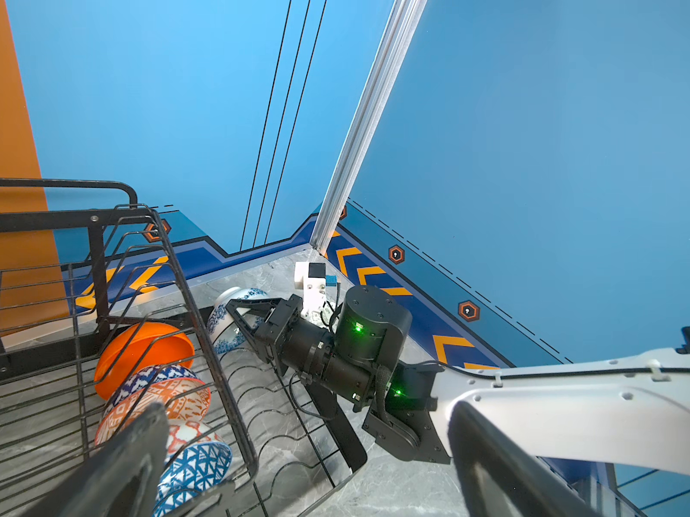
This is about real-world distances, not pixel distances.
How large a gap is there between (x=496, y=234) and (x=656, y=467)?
1.451ft

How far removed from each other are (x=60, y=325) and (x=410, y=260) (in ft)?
2.255

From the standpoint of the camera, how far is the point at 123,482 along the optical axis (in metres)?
0.064

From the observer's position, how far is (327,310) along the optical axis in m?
0.400

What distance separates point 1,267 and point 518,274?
2.697ft

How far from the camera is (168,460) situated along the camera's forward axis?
245 mm

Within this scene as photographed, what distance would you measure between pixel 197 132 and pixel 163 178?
3.44 inches

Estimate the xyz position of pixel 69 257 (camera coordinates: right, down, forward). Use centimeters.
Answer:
(-40.7, -0.1, 38.1)

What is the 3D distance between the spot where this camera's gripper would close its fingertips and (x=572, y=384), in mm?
234

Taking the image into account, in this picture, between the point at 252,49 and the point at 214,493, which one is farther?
the point at 252,49

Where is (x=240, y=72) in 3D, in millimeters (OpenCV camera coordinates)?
(-163, -270, 427)

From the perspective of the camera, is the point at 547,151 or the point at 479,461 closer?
the point at 479,461

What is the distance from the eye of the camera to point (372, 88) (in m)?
0.652

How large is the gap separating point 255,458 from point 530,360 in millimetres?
623

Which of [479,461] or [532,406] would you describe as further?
[532,406]

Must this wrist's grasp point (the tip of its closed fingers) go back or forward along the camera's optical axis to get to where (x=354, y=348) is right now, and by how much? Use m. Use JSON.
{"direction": "forward", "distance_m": 0.205}

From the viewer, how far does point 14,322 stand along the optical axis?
0.368m

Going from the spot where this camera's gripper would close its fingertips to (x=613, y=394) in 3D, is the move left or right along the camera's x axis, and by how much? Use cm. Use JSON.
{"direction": "right", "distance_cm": 19.0}

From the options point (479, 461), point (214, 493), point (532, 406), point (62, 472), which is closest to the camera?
point (479, 461)

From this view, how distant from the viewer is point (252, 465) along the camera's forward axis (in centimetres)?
16.0

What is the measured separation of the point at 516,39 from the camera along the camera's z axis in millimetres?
522

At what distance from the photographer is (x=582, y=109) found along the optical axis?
1.634 feet

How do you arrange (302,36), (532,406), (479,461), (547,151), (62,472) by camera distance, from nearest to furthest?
(479,461), (532,406), (62,472), (302,36), (547,151)

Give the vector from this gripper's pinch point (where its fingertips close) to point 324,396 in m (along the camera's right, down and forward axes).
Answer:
(-0.020, 0.139, 0.332)

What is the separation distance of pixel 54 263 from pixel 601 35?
33.61 inches

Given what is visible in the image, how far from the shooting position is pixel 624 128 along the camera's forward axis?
0.478 meters

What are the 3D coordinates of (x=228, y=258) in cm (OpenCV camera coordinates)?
(-27.1, -0.1, 64.0)
